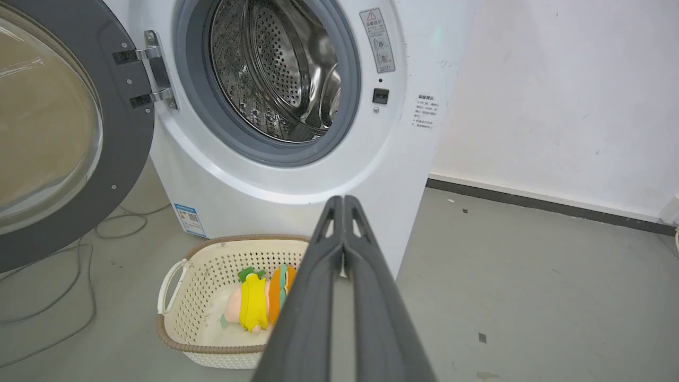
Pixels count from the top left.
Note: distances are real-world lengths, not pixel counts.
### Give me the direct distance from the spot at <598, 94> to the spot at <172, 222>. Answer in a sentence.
The direct distance between the spot at <598, 94> and the spot at <172, 222> works out to 52.5 inches.

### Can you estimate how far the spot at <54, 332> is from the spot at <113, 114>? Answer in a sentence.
A straight line from the spot at <113, 114> to the spot at <54, 332> would be 21.0 inches long.

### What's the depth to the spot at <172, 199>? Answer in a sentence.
The spot at <172, 199> sits 26.7 inches from the camera.

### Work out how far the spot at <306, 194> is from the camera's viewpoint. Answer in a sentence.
The camera sees the spot at <306, 194> at a depth of 21.5 inches.

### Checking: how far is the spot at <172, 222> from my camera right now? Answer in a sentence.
The photo places the spot at <172, 222> at a depth of 33.0 inches.

